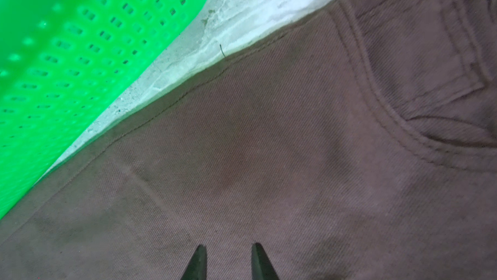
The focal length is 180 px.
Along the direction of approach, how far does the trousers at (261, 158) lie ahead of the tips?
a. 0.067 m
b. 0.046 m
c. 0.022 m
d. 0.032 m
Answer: b
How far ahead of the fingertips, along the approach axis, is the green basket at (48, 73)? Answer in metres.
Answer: 0.018 m.
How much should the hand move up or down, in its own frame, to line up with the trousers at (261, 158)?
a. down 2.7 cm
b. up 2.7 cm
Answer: b
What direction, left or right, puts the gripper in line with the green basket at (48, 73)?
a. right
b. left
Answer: b
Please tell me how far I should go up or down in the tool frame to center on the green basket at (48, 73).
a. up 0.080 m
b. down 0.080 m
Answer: a
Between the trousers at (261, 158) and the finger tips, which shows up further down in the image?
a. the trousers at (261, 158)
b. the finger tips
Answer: b
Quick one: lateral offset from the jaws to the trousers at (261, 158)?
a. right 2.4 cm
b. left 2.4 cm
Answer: a
